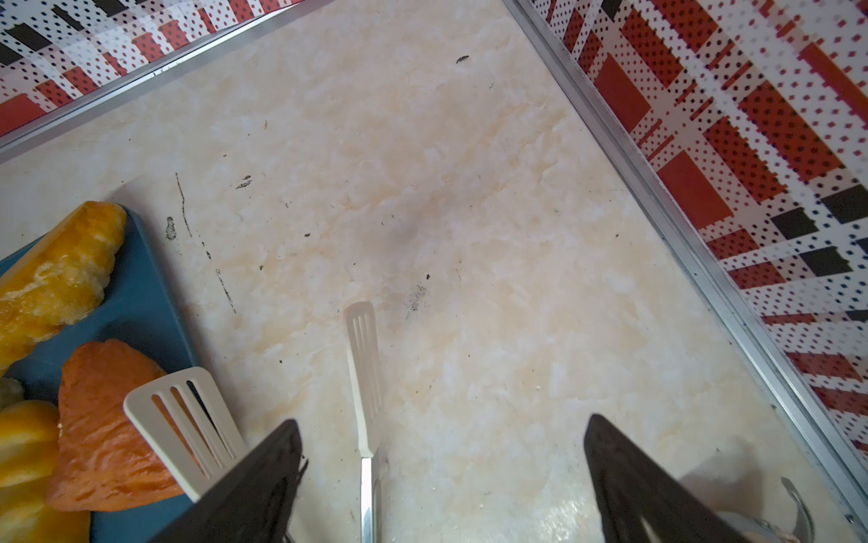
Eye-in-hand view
Centering the tool tip on the tray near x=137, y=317 calls for a sideways translation of 9.9 inches to the left.
The forward distance from the fingertips along the gripper's pointing direction to the tray is 5.9 inches.
